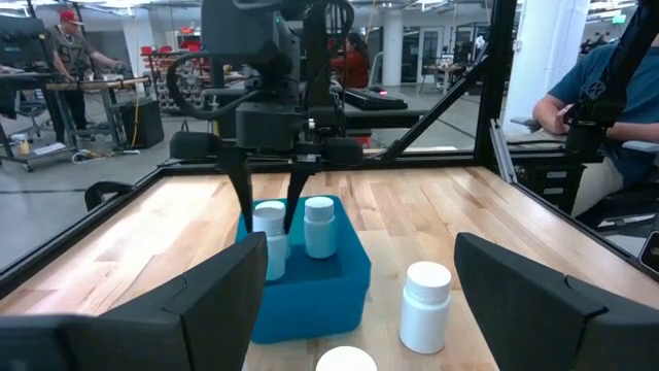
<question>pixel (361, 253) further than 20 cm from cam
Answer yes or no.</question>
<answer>Yes.</answer>
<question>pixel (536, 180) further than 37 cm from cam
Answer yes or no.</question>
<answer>Yes.</answer>
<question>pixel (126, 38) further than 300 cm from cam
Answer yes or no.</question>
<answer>Yes.</answer>
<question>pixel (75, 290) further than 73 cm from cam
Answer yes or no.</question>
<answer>No.</answer>
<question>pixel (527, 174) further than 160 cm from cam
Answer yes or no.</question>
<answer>No.</answer>
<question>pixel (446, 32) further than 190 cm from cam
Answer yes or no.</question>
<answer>Yes.</answer>
